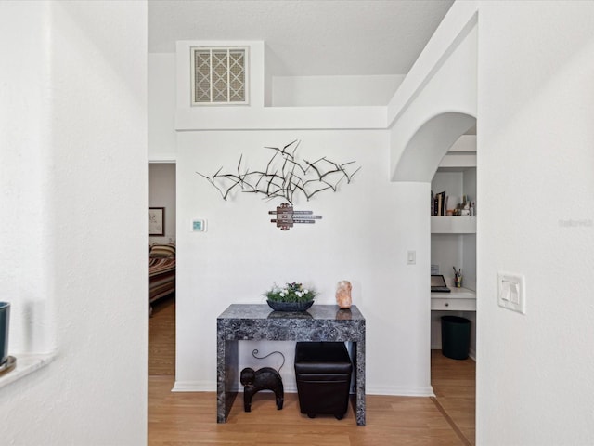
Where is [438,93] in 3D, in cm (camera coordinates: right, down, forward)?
(75, -69, 170)

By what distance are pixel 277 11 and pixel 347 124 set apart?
971 mm

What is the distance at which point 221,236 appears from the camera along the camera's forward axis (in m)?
2.74

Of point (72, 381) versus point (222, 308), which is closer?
point (72, 381)

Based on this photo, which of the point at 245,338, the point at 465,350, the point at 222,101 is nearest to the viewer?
the point at 245,338

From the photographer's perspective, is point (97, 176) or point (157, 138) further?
point (157, 138)

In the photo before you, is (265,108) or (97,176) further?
(265,108)

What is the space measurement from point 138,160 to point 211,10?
1.88 m

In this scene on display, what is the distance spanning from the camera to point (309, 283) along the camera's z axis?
2.73m

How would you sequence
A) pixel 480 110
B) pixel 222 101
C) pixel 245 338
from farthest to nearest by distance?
1. pixel 222 101
2. pixel 245 338
3. pixel 480 110

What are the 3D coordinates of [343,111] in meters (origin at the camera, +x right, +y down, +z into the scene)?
(0.39, -0.93, 2.68)

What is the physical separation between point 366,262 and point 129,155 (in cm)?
215

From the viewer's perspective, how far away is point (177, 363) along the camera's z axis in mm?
2742

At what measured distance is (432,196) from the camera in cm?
345

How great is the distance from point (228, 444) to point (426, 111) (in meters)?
2.39

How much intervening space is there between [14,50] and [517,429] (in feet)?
5.30

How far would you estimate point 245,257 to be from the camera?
274cm

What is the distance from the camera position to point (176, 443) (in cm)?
206

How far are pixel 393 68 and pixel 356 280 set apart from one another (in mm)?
2014

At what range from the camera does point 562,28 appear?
0.80 meters

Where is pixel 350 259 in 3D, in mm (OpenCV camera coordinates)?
(453, 311, 2727)

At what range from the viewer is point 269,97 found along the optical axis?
2941 millimetres

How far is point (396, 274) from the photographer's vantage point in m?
2.72
